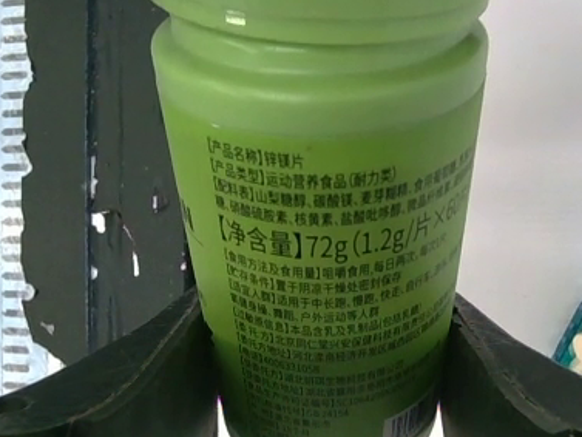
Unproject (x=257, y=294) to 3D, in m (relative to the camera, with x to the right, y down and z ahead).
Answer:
(-0.005, 0.012, 0.094)

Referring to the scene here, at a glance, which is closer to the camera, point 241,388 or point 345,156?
point 345,156

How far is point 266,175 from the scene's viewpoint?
0.080 meters

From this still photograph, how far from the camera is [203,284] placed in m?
0.105

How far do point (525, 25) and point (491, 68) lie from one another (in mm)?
27

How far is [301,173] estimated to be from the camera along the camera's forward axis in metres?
0.078

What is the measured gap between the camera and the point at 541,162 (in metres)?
0.295

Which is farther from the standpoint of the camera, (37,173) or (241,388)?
(37,173)

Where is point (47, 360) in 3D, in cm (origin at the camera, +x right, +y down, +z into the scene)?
(-14.4, 8.5, 36.9)

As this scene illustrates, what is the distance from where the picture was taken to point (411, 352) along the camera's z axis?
10.4cm

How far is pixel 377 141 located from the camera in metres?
0.076

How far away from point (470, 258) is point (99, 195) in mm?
214

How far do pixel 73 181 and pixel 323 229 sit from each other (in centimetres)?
31.1

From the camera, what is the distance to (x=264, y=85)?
0.240ft

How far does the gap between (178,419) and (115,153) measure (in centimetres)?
27.6

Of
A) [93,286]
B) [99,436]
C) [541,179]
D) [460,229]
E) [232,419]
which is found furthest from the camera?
[93,286]

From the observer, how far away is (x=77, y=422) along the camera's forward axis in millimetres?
68

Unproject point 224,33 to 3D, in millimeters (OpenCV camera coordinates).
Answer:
(-8, -22, 73)

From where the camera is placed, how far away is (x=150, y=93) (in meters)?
0.355

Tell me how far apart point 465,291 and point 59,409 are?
0.259 meters

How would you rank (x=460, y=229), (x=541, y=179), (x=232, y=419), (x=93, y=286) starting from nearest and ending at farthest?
(x=460, y=229) → (x=232, y=419) → (x=541, y=179) → (x=93, y=286)
